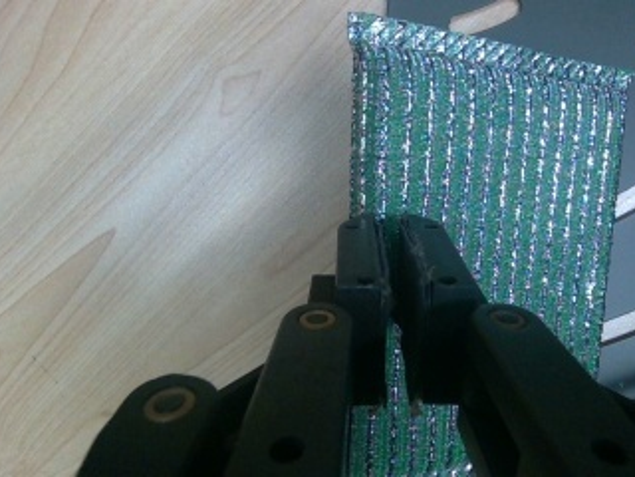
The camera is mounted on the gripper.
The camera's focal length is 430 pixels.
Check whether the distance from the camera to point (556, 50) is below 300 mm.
Yes
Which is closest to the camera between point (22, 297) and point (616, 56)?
point (616, 56)
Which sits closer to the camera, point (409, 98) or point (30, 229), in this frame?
point (409, 98)
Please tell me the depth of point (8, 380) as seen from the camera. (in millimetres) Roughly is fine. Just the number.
186
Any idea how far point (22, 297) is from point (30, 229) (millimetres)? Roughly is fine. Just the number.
28
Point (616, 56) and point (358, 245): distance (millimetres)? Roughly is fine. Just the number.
125
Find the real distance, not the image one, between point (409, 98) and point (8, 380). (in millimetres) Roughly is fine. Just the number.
195
